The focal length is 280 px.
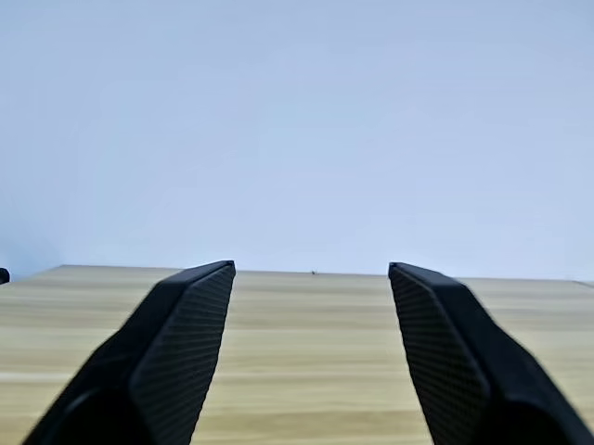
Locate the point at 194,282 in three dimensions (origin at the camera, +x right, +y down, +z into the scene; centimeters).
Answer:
(-2.8, 1.1, 7.4)

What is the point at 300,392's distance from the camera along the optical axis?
34.9cm

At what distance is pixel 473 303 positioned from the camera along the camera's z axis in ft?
0.21

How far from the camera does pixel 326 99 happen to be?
0.73 m

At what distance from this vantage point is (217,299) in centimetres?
8.9

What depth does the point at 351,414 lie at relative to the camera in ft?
1.04

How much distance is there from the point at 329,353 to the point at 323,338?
4.7 cm

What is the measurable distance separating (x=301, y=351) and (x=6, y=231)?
2.862ft

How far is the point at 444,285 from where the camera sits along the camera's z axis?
0.231 ft

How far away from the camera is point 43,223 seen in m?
0.75

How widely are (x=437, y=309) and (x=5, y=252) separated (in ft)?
3.58

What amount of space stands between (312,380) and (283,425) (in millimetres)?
85

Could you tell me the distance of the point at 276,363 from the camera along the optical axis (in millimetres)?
404

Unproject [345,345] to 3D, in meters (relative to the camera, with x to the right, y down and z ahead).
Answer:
(0.074, 0.176, 0.467)

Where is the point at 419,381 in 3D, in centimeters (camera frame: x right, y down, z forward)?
(3.3, 3.9, 7.8)

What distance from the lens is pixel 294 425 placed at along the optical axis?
0.976 ft
